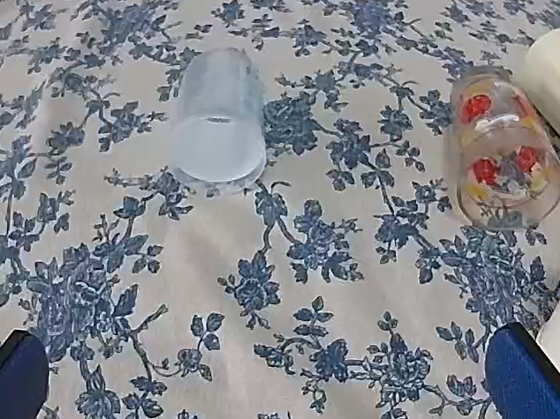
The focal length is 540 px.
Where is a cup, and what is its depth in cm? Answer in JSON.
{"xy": [216, 138], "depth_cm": 31.6}
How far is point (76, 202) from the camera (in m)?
0.319
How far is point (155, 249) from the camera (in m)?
0.295
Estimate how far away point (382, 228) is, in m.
0.311
